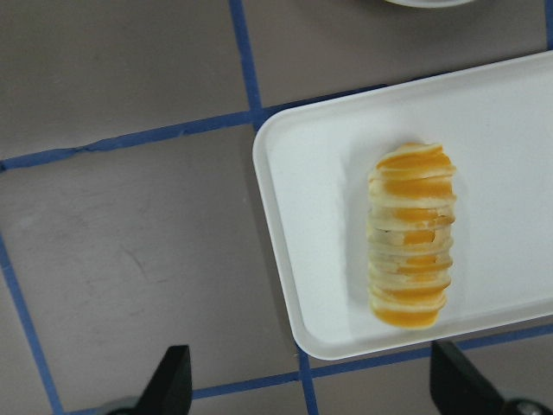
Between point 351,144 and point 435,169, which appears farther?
point 351,144

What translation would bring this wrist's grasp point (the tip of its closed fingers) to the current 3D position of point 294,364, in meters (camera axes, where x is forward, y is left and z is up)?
(0.212, -0.003, -0.088)

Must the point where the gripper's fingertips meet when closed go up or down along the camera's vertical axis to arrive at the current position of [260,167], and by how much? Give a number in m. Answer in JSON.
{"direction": "up", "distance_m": 0.090}

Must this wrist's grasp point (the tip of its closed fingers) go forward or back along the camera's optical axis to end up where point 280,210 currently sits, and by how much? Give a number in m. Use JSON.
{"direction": "forward", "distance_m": 0.177}

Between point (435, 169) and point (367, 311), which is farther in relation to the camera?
point (367, 311)

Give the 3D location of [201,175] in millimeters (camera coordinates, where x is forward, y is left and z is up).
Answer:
(332, 63, 27)

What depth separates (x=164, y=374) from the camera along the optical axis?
124 millimetres

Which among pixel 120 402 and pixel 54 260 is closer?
pixel 54 260

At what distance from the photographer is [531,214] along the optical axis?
0.341 metres

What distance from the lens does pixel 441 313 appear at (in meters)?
0.360

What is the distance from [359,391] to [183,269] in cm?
20.2

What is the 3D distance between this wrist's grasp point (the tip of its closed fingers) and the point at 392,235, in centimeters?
16.8

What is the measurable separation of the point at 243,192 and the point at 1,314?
245 millimetres

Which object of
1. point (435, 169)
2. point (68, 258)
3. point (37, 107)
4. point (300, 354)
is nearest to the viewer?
point (435, 169)

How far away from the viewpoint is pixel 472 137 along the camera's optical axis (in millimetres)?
326

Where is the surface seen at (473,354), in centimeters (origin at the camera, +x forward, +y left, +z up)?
(37.3, -18.2, -13.6)

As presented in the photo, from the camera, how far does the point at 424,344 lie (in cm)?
37.0

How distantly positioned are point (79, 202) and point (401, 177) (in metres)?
0.260

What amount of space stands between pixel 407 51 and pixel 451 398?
26.3cm

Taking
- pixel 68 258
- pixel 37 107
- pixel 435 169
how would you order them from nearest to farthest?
pixel 435 169 < pixel 37 107 < pixel 68 258

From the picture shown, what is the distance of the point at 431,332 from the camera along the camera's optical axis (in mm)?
364

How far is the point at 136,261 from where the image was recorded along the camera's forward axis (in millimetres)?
348

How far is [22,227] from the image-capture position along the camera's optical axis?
0.340 m

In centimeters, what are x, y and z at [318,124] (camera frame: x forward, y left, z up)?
(32.2, -3.2, 6.6)

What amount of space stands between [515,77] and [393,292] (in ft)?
0.638

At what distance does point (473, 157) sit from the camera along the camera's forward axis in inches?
12.99

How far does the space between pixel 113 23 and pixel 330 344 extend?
322 mm
